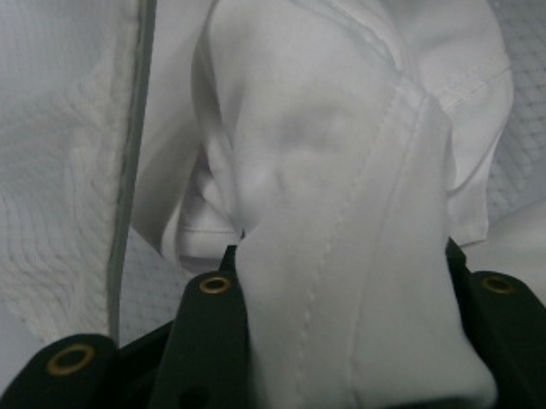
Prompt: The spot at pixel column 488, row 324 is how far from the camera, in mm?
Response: 62 mm from the camera.

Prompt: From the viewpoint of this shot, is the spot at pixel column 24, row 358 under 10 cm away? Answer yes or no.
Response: no

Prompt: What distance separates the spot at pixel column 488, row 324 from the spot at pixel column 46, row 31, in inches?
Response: The distance is about 10.2 in.

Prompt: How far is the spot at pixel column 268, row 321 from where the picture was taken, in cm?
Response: Close to 6.9 cm.

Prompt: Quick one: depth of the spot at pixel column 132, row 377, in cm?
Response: Approximately 7.1 cm.

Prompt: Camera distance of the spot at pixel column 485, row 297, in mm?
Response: Approximately 70 mm.

